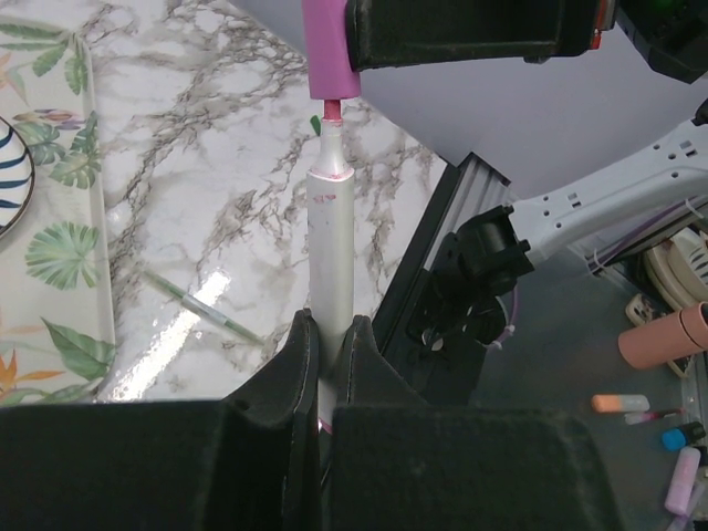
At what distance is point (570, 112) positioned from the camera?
2.180ft

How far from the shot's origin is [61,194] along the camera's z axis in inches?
16.63

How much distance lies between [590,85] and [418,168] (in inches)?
10.79

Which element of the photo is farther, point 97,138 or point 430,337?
point 430,337

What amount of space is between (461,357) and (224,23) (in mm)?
608

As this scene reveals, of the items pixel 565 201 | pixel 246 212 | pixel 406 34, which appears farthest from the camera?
pixel 246 212

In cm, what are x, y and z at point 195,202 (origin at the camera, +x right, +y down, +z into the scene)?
(-18.4, -7.7, 49.2)

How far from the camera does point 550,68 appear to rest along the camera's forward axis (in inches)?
24.89

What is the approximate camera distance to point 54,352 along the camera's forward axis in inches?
14.15

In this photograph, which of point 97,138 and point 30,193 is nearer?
point 30,193

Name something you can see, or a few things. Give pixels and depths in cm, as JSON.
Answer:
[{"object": "white plastic pen", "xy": [330, 254], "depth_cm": 11.7}, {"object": "pink plastic pen cap", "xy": [332, 50], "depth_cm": 9.6}, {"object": "thin pen", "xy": [202, 308], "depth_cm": 43.6}, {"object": "marble counter", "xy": [199, 144], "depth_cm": 53.3}]

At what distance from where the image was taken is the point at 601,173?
43.7 cm

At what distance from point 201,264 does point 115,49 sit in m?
0.323

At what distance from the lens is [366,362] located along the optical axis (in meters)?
0.100

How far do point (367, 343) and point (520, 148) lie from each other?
0.718 metres

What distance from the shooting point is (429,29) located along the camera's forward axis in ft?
0.349

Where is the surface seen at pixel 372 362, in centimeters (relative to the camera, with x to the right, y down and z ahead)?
(0.4, 2.1, 10.0)

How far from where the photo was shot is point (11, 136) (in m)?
0.410
